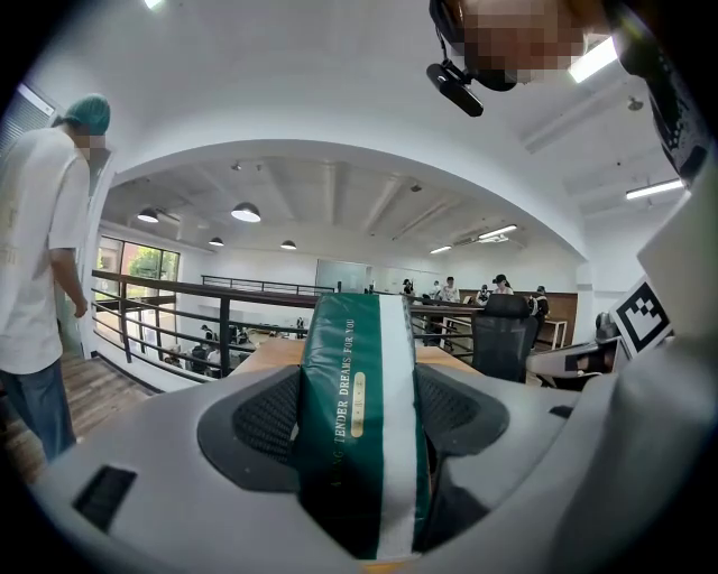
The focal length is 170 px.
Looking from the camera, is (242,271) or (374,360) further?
(242,271)

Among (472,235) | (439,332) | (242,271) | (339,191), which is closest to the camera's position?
(439,332)

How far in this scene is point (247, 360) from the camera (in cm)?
56.2

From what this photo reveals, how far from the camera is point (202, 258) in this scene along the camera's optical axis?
17.014 feet

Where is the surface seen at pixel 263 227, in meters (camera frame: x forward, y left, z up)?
(5.754, 3.590, 2.167)

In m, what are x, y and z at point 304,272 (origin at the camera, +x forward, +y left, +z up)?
(6.146, 1.990, 0.415)

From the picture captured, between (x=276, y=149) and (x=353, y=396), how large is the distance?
167.0 centimetres

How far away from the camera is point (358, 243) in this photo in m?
6.552

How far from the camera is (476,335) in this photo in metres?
1.069

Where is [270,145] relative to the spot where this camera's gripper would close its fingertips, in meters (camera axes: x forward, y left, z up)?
(0.917, 0.696, 1.155)

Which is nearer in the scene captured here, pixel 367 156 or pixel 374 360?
pixel 374 360

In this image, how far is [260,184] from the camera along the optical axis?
3.603m

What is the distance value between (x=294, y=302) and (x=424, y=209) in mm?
4638

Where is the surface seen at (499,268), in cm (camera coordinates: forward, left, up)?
(436.9, -442.3, 48.6)

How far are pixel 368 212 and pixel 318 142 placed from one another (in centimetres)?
442.7

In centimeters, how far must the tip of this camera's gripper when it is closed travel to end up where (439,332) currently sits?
328.0

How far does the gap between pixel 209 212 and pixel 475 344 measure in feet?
25.108

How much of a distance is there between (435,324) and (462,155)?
257.9 centimetres

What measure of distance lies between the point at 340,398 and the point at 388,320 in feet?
0.168

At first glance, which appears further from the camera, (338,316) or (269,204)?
(269,204)

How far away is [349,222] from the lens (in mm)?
6095

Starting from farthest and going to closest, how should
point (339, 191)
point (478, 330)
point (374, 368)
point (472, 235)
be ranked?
point (472, 235), point (339, 191), point (478, 330), point (374, 368)

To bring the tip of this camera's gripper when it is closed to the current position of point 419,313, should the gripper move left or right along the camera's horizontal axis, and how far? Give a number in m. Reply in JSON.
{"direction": "right", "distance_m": 0.435}

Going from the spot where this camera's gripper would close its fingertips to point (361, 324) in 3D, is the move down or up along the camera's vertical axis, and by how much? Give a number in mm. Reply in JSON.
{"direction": "up", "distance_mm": 29}

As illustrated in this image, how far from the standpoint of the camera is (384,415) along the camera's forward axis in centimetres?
7.1

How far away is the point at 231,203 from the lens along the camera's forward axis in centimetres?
437.1

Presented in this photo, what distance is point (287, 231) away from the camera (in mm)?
5971
